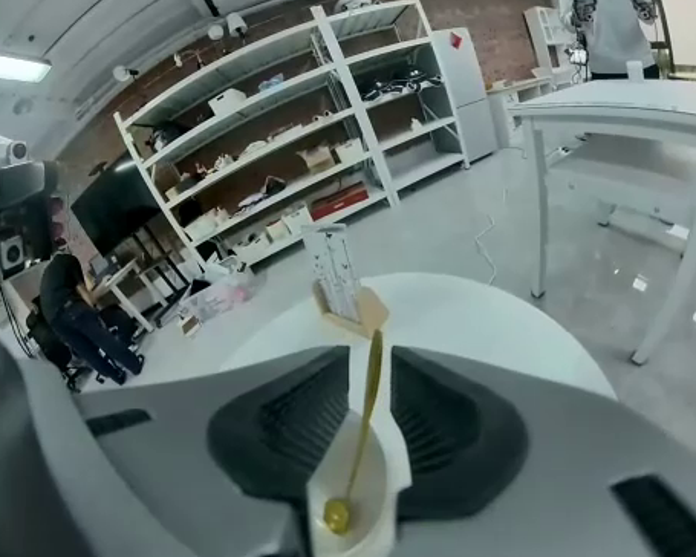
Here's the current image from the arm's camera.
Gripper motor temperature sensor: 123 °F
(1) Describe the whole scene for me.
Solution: A wide-angle camera looks past a grey gripper with dark finger pads toward a round white table, where a patterned white item stands in a light brown holder. Behind it are white shelves holding assorted items against a brick wall, with a large dark screen and a person leaning over on the left. Another white table stands on the shiny grey floor to the right.
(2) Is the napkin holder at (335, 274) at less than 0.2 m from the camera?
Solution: nope
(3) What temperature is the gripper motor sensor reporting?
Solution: 123 °F
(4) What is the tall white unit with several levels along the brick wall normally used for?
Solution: Storing things
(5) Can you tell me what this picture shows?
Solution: A gripper's two dark, ridged fingers are above a round white table in a workshop-like room, with a thin yellow-green utensil between them and shelves in the background.
